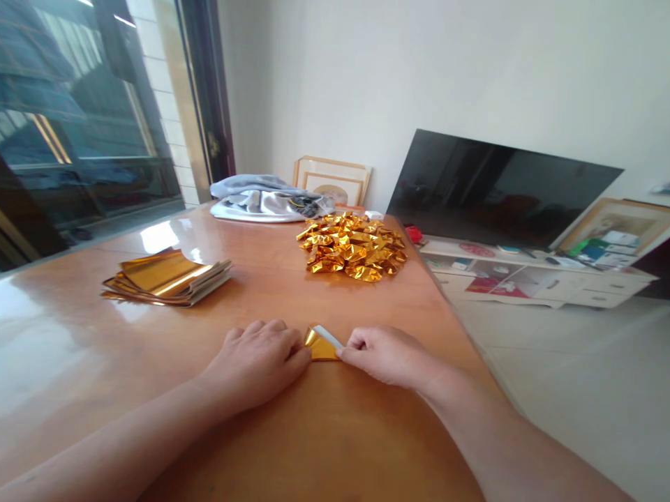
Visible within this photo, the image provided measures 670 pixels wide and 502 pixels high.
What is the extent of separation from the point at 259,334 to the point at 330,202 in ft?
3.07

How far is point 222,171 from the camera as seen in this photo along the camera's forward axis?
4.358 feet

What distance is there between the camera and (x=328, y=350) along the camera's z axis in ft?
1.04

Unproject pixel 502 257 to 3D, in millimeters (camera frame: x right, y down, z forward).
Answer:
(1144, 57, 1410)

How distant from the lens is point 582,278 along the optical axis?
1.48m

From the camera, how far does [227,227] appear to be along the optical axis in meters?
1.59

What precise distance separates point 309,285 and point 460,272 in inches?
53.21

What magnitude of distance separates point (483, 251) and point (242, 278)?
158.8 centimetres

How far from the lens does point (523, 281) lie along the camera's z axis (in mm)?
1611

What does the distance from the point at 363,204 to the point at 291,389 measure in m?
1.47

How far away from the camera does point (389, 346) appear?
248 mm

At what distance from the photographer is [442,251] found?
4.560 feet

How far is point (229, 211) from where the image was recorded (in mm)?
847

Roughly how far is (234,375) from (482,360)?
1.193 feet

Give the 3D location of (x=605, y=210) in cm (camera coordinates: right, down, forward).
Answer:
(205.3, -40.8, 151.3)

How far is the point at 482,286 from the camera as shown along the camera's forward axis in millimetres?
1640

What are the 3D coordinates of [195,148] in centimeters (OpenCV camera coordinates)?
(-66.6, -65.6, 118.4)

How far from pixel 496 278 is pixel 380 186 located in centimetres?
141.9
